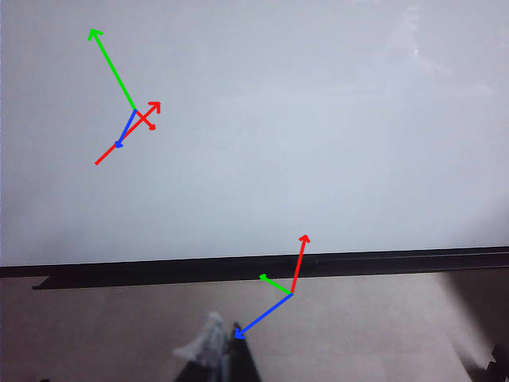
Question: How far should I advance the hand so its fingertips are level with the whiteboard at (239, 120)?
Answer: 12.1 inches

